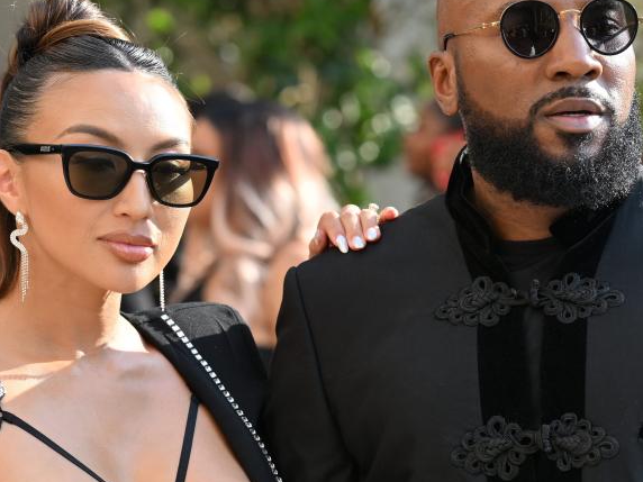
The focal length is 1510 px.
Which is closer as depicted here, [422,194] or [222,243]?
[222,243]

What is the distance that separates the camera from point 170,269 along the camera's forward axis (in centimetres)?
579

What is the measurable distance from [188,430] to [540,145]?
872 millimetres

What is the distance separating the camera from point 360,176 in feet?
30.3

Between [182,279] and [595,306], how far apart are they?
251cm

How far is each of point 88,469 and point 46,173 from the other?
1.84 feet

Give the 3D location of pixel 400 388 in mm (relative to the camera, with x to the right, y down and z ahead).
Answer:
(145, 270, 2768)

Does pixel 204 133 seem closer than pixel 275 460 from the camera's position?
No

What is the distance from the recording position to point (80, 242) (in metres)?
2.84

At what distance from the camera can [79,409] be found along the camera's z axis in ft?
9.32

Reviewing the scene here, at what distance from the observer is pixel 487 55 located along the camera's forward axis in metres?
2.79

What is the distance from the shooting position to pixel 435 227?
9.76 feet

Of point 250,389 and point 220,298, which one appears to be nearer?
point 250,389

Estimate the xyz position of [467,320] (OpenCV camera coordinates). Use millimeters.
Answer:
(268, 147, 2777)

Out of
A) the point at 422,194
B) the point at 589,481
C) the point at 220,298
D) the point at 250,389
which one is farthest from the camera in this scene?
the point at 422,194

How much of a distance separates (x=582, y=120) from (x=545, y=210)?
7.9 inches

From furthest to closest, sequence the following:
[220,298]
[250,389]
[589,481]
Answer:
[220,298], [250,389], [589,481]

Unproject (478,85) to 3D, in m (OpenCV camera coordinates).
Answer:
(0.29, -0.29, 2.82)

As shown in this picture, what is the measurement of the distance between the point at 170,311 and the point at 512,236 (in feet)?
2.52

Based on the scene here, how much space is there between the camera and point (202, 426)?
296 centimetres

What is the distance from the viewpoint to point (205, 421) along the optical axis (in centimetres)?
297

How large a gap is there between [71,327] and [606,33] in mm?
1164

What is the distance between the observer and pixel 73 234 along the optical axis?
9.35 ft
